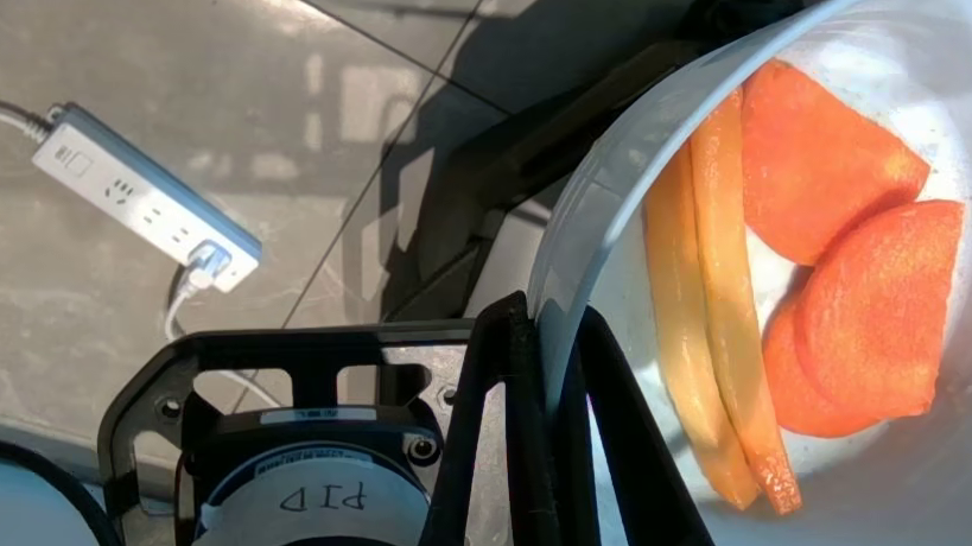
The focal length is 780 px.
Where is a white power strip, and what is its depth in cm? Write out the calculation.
Position in the image: (105, 169)
Opposite edges: (128, 226), (166, 171)
Apparent size = √((166 - 128)² + (226 - 171)²) = 67 px
Actual size ≈ 6.2 cm
Distance = focal length · actual size / apparent size = 780 · 6.2 / 67 = 72.2 cm
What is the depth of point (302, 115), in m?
0.703
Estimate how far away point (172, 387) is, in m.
0.274
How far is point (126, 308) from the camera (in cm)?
82.6
